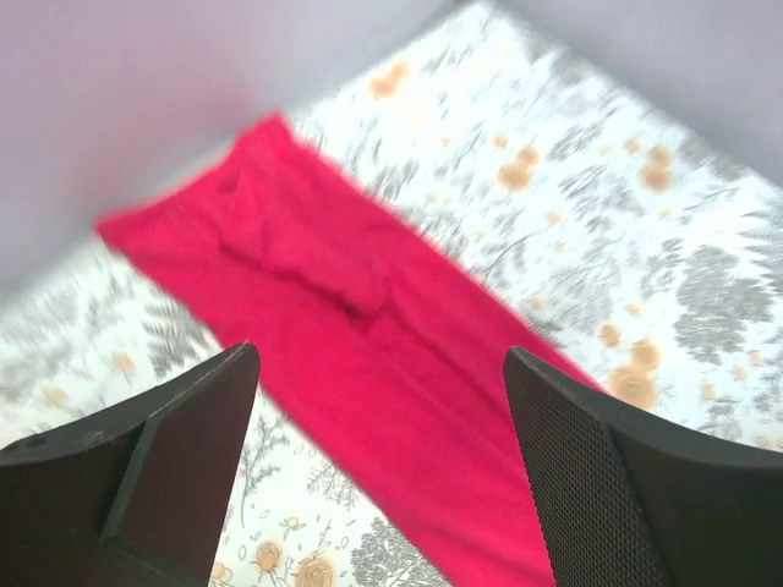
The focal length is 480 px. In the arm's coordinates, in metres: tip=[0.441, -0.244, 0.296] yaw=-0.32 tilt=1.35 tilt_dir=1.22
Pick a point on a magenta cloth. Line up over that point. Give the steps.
Magenta cloth: pixel (382, 343)
Going straight down, the gripper lands at: (339, 473)
Error right in the image ~ 0.035 m
Error up in the image ~ 0.115 m
Image right, in the arm's axes = (cos(yaw), sin(yaw)) = (cos(-0.32), sin(-0.32)) = (0.949, -0.315)
Image up, in the arm's axes = (-sin(yaw), cos(yaw)) = (0.315, 0.949)
Move = error right * image right + error up * image up = 0.035 * (0.949, -0.315) + 0.115 * (0.315, 0.949) = (0.069, 0.098) m
Target = tip + move = (0.441, -0.244) + (0.069, 0.098) = (0.510, -0.146) m
Distance to move = sqrt(0.069**2 + 0.098**2) = 0.120 m
Lined up already (within 0.02 m)? 0.120 >= 0.02, so no
